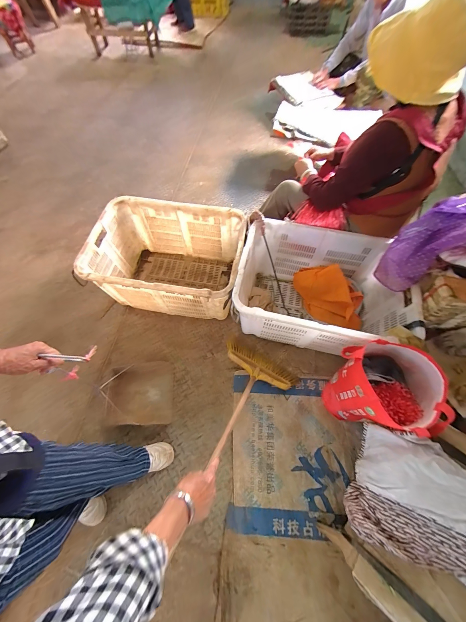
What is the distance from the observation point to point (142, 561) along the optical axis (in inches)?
11.69

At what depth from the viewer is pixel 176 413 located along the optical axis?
3.232ft

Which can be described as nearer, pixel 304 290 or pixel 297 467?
pixel 297 467

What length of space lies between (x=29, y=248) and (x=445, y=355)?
2.077m

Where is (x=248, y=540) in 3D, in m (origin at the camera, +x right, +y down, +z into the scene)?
(0.055, 0.807, 0.804)

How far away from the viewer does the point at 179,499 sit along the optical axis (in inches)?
16.18

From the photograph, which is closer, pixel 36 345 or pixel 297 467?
pixel 36 345

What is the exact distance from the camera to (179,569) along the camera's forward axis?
2.577 ft

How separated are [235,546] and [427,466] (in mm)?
680

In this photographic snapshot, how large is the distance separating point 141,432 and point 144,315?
1.789ft

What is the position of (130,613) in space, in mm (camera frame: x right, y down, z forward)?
(-114, 338, 255)

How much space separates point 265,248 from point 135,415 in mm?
933

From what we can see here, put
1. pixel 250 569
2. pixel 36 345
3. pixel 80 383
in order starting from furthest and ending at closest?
pixel 80 383 → pixel 250 569 → pixel 36 345

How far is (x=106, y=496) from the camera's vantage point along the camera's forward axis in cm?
84.0

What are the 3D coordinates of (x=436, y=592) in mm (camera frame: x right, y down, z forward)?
(502, 694, 563)

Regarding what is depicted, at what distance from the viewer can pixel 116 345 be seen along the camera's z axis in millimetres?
1128

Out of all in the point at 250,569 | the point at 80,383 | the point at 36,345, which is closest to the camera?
the point at 36,345

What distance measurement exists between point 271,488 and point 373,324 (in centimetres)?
79.2

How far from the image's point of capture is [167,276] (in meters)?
1.281

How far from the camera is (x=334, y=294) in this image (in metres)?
1.097

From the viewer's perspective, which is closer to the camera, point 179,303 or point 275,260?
point 179,303

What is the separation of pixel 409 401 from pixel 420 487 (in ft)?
0.725

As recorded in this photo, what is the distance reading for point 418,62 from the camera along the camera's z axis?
59.0cm
